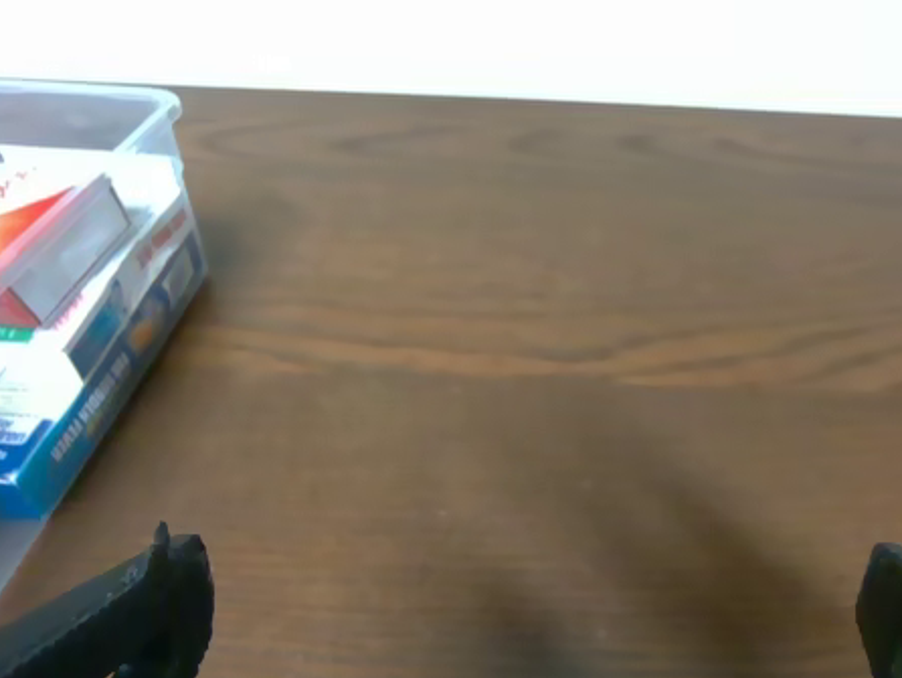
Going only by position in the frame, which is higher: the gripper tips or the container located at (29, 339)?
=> The container located at (29, 339).
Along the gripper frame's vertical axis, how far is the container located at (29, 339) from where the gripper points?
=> 0.029 m down.
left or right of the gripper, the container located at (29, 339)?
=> Left.
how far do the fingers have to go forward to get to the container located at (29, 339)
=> 0.159 m.
